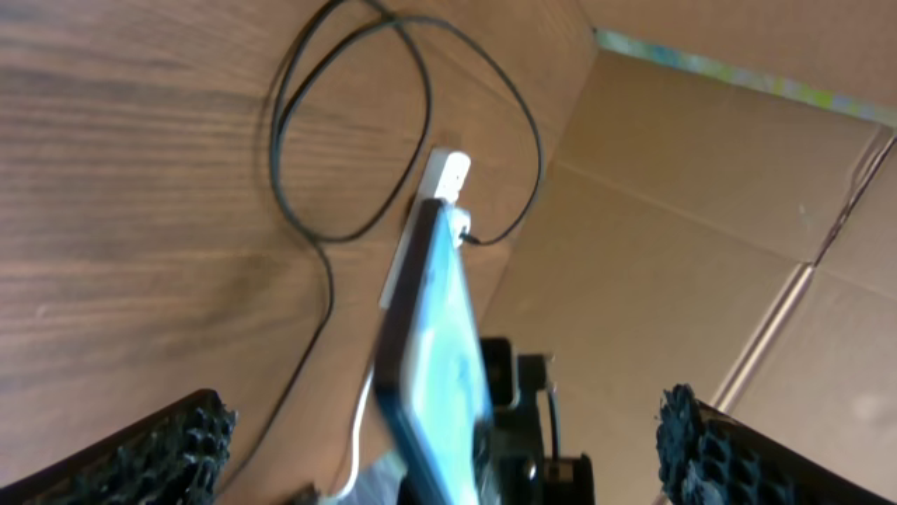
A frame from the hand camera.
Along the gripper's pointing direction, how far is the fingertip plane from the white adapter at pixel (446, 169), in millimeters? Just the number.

420

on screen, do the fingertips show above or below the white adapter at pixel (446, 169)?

below

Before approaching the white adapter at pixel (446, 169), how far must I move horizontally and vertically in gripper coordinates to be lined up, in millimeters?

left by 4, down by 65

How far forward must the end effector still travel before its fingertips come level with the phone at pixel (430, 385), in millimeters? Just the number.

20

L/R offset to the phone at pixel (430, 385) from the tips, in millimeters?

left by 4

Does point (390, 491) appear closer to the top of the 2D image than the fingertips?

no

